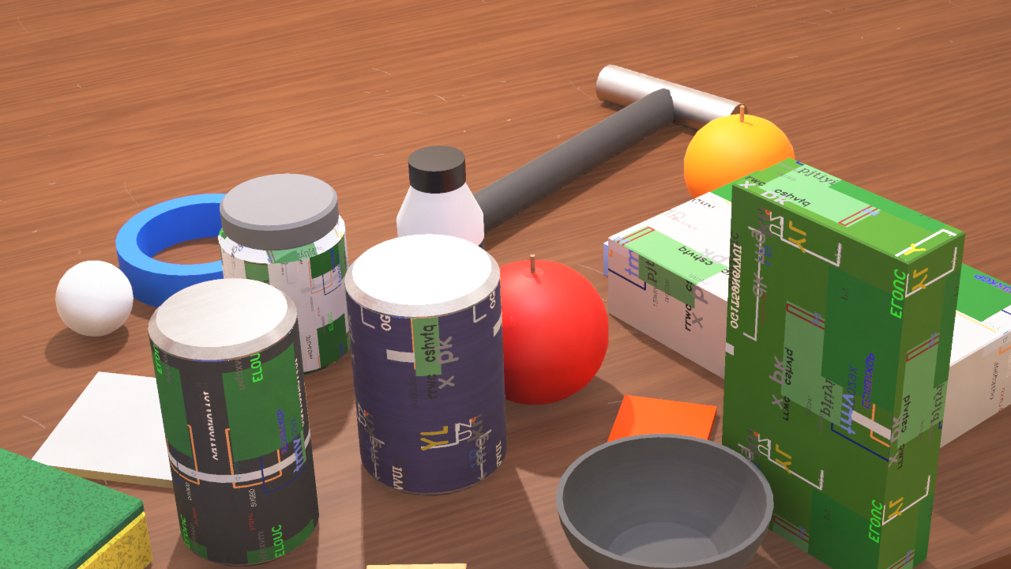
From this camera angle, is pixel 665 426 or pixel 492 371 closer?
pixel 492 371

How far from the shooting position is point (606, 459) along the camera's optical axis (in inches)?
32.17

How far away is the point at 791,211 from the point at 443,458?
21.6 centimetres

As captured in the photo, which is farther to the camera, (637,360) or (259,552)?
(637,360)

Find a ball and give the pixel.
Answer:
[94,298]

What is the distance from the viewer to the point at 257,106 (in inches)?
49.14

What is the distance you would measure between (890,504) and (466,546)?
198 millimetres

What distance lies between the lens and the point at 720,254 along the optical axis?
37.16 inches

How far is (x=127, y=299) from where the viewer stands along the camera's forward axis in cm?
97.4

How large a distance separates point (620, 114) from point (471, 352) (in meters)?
0.385

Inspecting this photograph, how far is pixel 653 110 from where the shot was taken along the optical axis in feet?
3.840

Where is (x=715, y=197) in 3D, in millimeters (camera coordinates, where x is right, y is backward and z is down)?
(121, -1001, -50)

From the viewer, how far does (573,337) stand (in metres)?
0.876

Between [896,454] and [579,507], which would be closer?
[896,454]

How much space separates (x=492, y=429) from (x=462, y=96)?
1.493 feet

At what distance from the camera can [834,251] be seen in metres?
0.720

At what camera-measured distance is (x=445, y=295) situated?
0.801 metres

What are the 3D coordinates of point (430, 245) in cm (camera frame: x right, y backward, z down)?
(-3.6, -84.2, -1.9)

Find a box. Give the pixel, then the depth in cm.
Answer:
(839, 360), 74.1 cm
